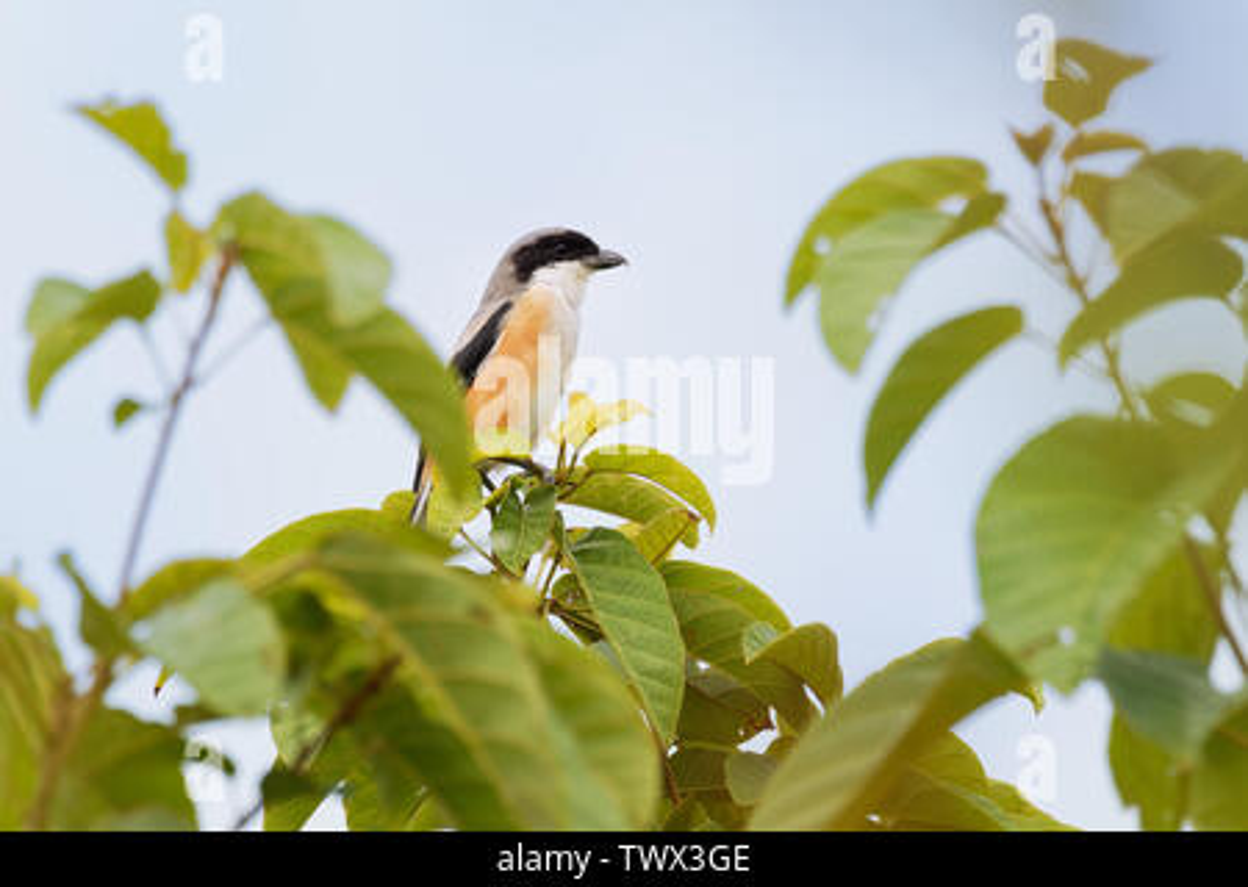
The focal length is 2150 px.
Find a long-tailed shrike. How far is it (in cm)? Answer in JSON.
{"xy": [522, 339], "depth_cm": 87.3}
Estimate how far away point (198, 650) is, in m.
0.403
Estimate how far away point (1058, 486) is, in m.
0.417
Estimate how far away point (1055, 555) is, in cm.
41.2
